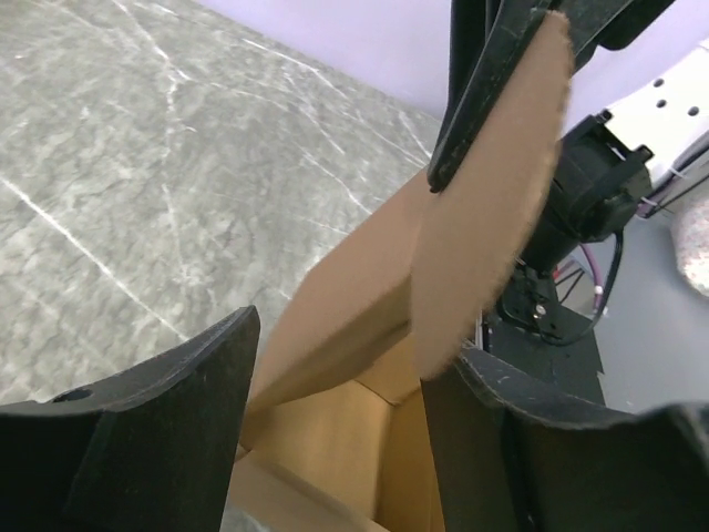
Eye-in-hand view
I need to know whether the brown box at x=338, y=459 is less than 2 inches from the hand's fingertips. Return a boolean. -> false
